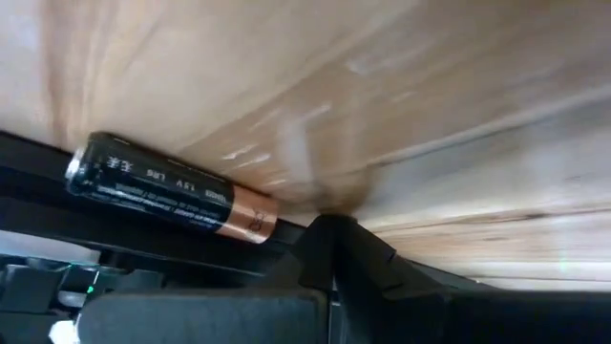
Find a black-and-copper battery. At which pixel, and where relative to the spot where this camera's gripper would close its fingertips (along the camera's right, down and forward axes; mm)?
(172, 186), offset (-45, -16, -29)

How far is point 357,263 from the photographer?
7.2 cm

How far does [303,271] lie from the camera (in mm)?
65

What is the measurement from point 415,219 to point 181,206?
71mm

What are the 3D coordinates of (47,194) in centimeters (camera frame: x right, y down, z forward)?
(-7.3, 0.6, 8.5)

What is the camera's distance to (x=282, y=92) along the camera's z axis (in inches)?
1.99

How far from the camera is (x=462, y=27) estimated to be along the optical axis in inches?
1.35

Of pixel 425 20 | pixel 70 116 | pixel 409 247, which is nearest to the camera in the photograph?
pixel 425 20

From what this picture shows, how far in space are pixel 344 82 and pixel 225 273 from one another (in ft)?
0.28

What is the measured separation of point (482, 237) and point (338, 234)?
6.0 centimetres

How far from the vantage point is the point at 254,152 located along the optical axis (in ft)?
0.24

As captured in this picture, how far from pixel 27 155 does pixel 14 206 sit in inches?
0.55

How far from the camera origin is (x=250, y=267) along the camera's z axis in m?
0.11

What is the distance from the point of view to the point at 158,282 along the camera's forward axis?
0.10m

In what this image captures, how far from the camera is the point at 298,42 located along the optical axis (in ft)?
0.13

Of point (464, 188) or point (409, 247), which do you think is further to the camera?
point (409, 247)

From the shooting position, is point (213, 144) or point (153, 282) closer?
point (213, 144)

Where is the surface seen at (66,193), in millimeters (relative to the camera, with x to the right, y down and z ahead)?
(-69, 5, 87)
